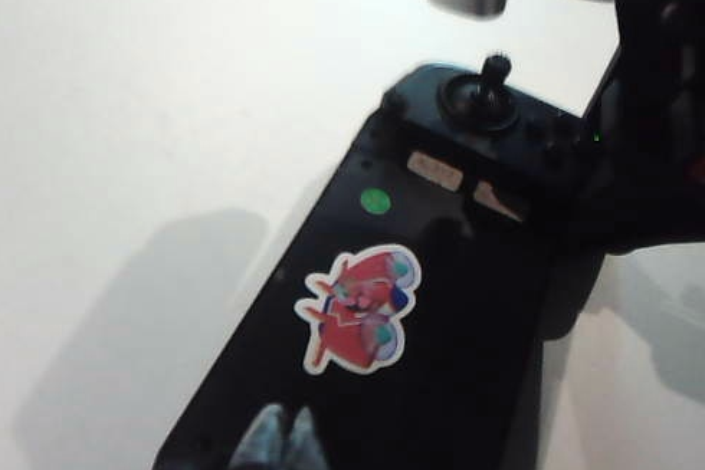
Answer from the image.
Distance from the claw tips to the red-white sticker is estimated at 0.10 m.
